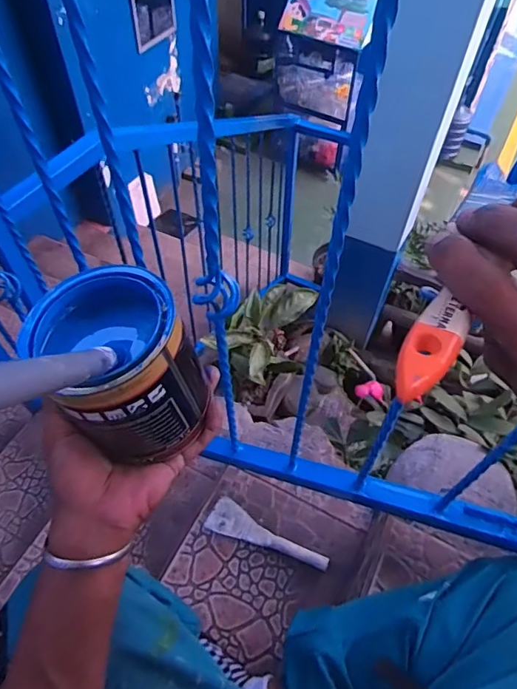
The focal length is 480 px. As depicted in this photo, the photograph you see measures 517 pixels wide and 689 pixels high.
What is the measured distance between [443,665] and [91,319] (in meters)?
0.577

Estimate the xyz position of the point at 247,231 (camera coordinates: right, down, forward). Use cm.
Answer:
(-4.7, -48.6, 204.7)

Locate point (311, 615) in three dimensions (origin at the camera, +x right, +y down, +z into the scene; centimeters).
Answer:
(7.6, 39.1, 70.9)

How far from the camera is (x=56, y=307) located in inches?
13.95

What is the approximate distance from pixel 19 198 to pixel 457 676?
36.26 inches

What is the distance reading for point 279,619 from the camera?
2.843 feet

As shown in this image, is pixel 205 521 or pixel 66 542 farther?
pixel 205 521

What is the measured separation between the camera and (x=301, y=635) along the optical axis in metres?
0.664

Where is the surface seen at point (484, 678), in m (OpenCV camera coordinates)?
(0.255, 0.376, 0.555)

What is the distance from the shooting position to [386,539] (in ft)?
2.611

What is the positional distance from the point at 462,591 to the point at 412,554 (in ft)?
0.473

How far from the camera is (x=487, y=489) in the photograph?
89.9 cm

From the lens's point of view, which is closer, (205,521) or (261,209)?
(205,521)

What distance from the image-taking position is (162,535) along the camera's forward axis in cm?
111.8

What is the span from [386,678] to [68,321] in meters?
0.565

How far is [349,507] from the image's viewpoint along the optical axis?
0.969 metres

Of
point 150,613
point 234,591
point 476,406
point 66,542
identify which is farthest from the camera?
point 476,406

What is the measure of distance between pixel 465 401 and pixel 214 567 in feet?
2.241

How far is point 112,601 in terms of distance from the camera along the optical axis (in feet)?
1.198

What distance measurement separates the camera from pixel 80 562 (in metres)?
0.353

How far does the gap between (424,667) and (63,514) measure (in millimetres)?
495

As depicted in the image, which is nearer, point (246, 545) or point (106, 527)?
point (106, 527)

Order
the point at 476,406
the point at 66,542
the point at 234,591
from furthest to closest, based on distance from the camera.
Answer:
the point at 476,406, the point at 234,591, the point at 66,542
